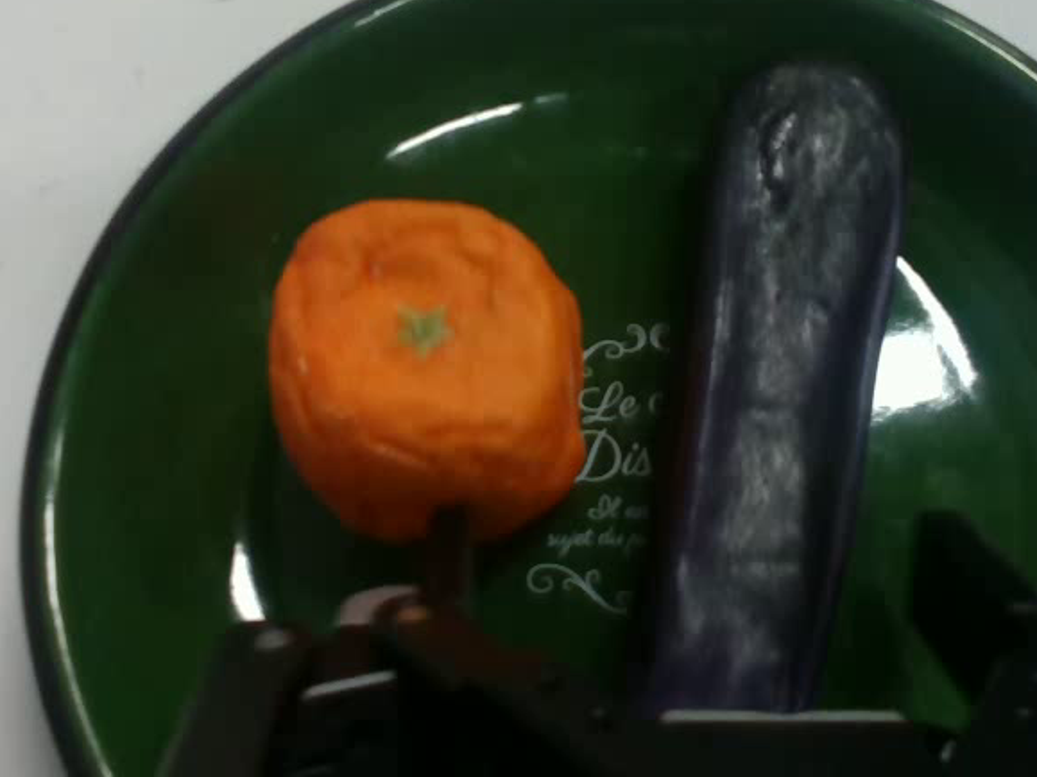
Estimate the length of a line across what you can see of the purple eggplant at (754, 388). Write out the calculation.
Real size ≈ 3.2 cm
Endpoints: (688, 378), (868, 407)
Size in pixels = √((868 − 688)² + (407 − 378)²) = 182 px
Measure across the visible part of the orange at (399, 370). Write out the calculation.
Real size ≈ 5.7 cm
Endpoints: (269, 373), (582, 366)
Size in pixels = √((582 − 269)² + (373 − 366)²) = 313 px
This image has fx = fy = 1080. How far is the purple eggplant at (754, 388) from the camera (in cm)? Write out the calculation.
Depth = focal length × real size / size in pixels = 1080 × 3.2 / 182 = 19.0 cm
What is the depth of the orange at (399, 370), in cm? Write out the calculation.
Depth = focal length × real size / size in pixels = 1080 × 5.7 / 313 = 19.7 cm
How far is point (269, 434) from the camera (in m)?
0.222
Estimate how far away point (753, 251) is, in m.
0.202
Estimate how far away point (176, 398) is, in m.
0.212
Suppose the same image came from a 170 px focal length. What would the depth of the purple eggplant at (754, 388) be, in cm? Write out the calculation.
Depth = focal length × real size / size in pixels = 170 × 3.2 / 182 = 3.0 cm
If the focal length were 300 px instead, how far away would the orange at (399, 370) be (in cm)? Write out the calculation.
Depth = focal length × real size / size in pixels = 300 × 5.7 / 313 = 5.5 cm
